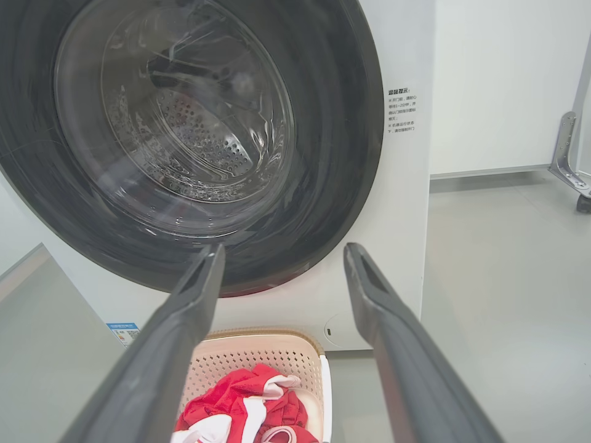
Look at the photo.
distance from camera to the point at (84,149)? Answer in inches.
16.3 inches.
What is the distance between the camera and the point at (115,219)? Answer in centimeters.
43.9 centimeters.
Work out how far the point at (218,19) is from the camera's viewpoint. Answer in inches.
13.0 inches.
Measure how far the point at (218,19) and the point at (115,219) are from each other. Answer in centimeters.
29.7 centimeters.
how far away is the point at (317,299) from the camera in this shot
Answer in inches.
19.1 inches.
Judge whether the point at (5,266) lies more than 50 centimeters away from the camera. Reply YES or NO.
YES.
